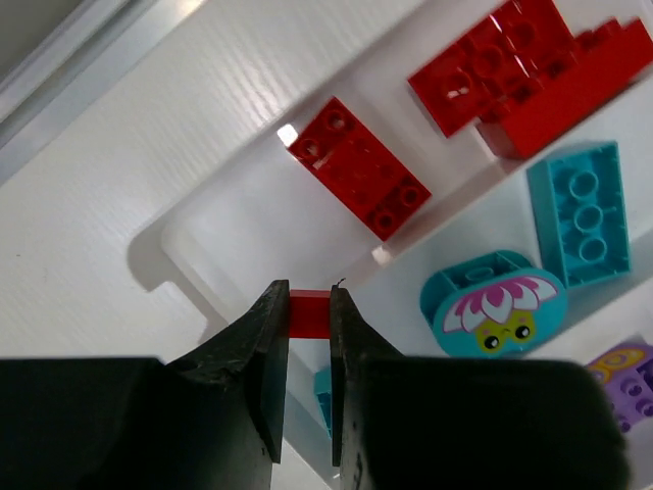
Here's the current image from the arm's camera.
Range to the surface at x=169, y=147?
Roughly 20.0 centimeters.
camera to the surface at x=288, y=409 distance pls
Roughly 22.5 centimeters.
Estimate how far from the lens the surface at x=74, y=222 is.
Roughly 21.1 centimeters.
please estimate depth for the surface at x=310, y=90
Roughly 19.1 centimeters.
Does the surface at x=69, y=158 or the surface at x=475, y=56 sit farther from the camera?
The surface at x=69, y=158.
